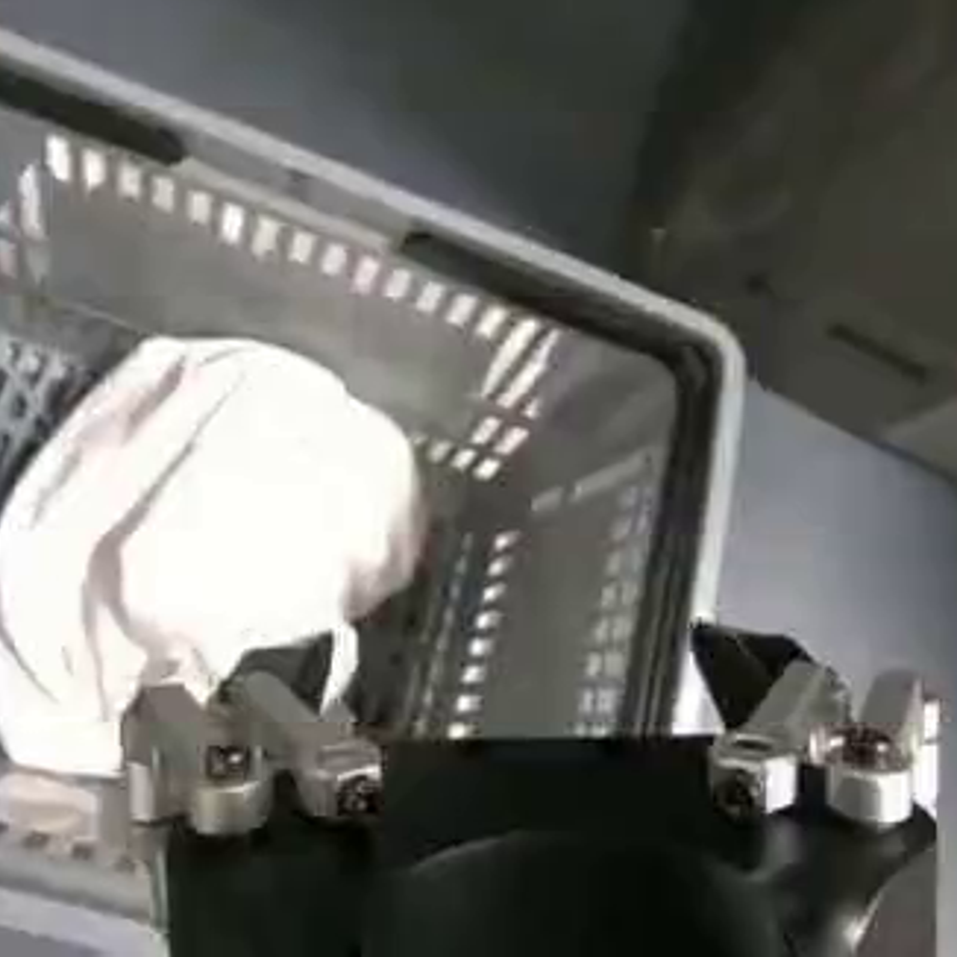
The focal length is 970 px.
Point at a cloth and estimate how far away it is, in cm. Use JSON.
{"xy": [201, 524], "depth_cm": 53.2}
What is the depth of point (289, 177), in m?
0.45
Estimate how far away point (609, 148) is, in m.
0.80
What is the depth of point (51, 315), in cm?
58.3
